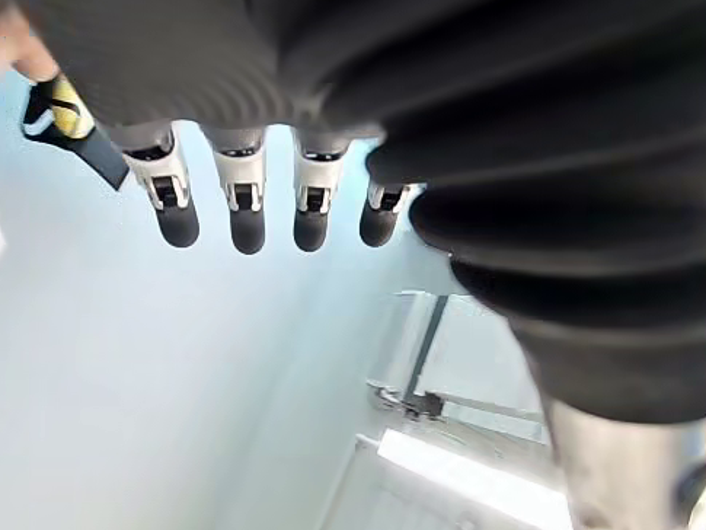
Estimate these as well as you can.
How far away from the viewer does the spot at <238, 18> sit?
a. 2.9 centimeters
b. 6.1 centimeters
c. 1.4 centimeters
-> b
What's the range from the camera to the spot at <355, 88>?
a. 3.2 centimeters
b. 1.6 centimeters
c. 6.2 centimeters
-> c
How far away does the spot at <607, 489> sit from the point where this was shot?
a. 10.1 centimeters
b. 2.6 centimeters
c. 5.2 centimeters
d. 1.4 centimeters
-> a
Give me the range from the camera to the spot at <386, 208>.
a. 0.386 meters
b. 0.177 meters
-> b
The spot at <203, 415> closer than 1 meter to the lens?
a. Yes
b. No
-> b
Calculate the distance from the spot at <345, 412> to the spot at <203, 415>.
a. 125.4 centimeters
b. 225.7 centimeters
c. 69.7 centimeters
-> c
